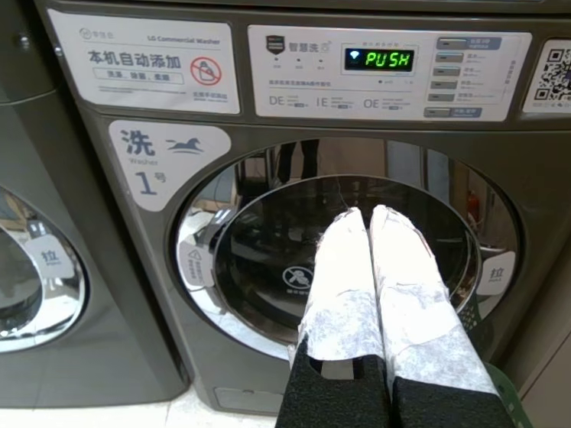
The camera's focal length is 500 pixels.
What's the end-to-end length of the label @ [150, 63]?
=> The span of the label @ [150, 63] along its longest direction is 7.3 inches.
How far does the label @ [150, 63] sit from the dark grey machine @ [364, 94]?
=> Going straight from the dark grey machine @ [364, 94] to the label @ [150, 63] covers 9.0 inches.
